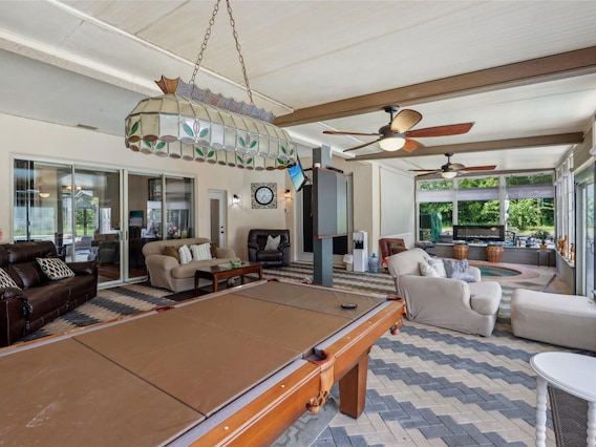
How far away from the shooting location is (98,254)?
19.0 feet

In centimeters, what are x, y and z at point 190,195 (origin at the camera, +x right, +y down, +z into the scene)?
(-253, -65, 726)

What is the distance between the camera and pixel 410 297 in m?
4.13

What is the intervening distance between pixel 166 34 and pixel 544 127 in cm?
542

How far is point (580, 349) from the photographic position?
3.28 m

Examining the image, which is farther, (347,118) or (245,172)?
(245,172)

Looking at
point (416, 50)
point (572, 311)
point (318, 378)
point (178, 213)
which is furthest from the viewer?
point (178, 213)

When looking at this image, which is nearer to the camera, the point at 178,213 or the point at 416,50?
the point at 416,50

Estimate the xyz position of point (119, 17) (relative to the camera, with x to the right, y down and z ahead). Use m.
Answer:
(-1.22, -1.40, 2.08)

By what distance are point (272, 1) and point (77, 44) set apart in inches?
63.4

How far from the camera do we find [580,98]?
373 cm

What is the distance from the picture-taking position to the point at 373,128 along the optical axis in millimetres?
5106

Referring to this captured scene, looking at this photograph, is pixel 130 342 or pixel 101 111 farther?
pixel 101 111

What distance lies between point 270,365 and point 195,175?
21.6 feet

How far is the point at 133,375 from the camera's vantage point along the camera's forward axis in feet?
3.93

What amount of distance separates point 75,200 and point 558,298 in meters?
7.18

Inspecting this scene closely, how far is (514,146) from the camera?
5.70m

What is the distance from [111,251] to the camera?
5910mm

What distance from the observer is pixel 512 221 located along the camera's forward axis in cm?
973

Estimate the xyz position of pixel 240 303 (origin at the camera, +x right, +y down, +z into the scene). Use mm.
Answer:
(-410, 570, 2216)

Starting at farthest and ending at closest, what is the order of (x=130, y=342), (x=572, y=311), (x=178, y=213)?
(x=178, y=213) > (x=572, y=311) > (x=130, y=342)

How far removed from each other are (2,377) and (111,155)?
215 inches

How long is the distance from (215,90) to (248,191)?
5.47 meters
